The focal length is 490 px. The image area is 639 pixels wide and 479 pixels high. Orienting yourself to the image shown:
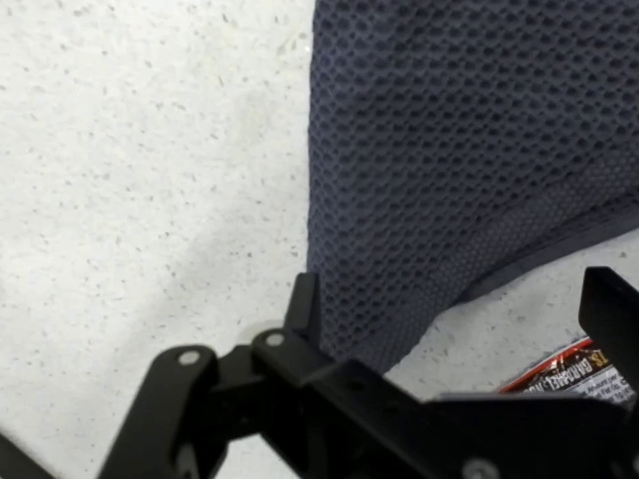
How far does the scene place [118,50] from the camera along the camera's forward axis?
0.198m

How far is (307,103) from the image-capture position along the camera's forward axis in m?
0.189

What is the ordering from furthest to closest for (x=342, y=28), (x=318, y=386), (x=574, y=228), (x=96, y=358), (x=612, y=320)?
(x=96, y=358) → (x=574, y=228) → (x=342, y=28) → (x=612, y=320) → (x=318, y=386)

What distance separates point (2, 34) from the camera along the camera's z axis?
206mm

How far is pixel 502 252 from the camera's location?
185mm

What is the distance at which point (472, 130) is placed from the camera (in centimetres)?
16.5

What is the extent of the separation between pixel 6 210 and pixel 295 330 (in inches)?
7.48

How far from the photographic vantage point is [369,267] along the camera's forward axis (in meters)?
0.182

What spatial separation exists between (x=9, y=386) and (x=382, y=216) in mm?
255

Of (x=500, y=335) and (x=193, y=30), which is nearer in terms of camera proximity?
(x=193, y=30)

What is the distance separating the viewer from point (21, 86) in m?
0.215

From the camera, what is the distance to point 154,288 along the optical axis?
0.802 ft

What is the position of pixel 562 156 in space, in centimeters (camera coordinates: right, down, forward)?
(8.5, -2.9, 16.3)

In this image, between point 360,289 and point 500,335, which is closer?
point 360,289

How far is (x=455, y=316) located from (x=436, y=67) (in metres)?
0.110

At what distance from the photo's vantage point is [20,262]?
0.841ft

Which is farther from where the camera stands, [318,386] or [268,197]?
[268,197]

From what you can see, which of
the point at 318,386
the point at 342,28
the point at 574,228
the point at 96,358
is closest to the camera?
the point at 318,386

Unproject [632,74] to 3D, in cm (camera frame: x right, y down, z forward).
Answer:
(10.3, -5.4, 15.1)

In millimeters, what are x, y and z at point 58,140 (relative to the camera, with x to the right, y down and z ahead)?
(-113, -43, 222)

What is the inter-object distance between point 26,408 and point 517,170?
0.305 m

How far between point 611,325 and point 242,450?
216 mm

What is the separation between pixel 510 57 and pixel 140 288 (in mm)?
195
